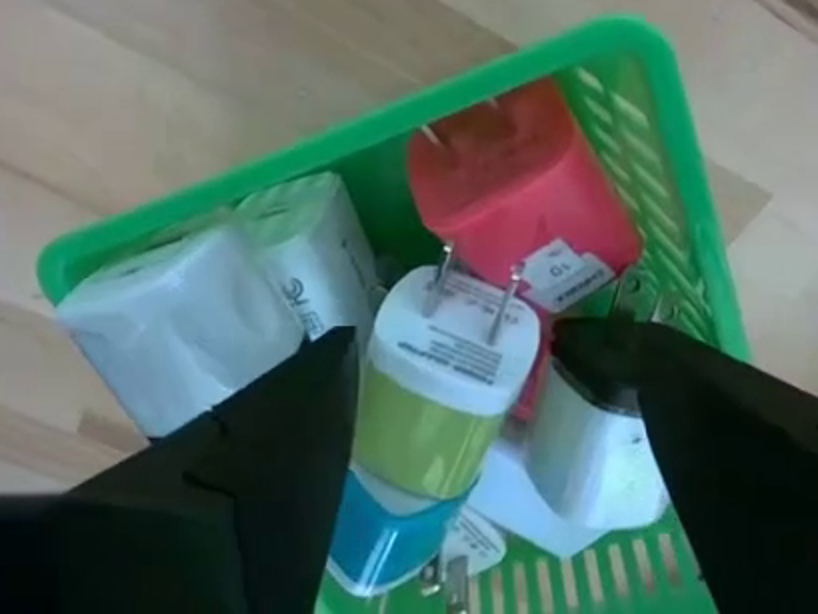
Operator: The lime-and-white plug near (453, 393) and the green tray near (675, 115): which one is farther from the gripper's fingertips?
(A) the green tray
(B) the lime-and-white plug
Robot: A
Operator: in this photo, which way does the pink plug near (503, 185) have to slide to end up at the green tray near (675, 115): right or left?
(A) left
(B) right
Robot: B
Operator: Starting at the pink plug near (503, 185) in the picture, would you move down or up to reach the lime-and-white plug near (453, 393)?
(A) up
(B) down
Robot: B
